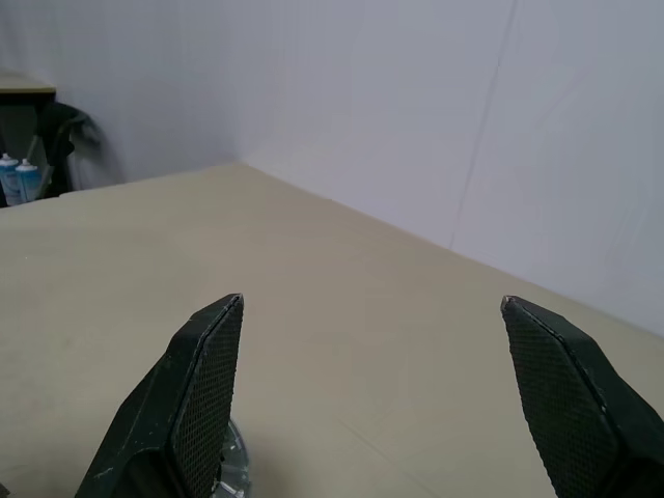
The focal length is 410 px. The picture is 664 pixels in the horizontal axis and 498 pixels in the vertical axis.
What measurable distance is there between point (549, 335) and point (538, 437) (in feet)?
0.075

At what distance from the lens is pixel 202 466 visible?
7.2 cm

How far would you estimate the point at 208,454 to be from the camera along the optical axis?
2.98 inches

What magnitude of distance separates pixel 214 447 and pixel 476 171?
58.6 cm

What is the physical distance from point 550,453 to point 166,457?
7.3 cm

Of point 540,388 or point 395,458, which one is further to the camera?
point 395,458

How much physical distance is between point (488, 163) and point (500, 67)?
125mm

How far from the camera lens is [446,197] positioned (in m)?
0.634

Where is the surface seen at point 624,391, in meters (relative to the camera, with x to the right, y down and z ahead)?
(0.050, 0.024, 0.068)

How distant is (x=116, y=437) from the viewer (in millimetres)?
63

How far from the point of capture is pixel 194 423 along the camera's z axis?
2.77 inches

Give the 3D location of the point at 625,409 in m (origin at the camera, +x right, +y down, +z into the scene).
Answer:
(0.048, 0.026, 0.065)

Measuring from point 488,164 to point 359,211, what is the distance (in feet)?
0.820

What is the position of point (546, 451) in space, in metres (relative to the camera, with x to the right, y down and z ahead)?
(0.045, 0.042, 0.083)

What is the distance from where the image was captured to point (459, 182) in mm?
615

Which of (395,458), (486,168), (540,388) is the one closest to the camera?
(540,388)

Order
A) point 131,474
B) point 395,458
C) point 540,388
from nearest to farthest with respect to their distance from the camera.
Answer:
1. point 131,474
2. point 540,388
3. point 395,458

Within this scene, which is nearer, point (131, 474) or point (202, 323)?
point (131, 474)

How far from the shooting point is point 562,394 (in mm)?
77

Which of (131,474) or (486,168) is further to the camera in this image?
(486,168)

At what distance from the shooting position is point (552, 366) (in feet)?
0.265

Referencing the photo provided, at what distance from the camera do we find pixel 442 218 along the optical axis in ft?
2.123
